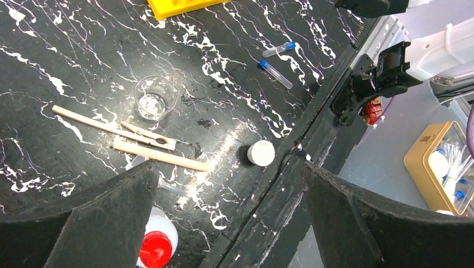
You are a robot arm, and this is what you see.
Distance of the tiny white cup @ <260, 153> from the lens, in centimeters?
roughly 42.1 centimeters
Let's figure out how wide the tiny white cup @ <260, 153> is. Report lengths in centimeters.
roughly 4.9 centimeters
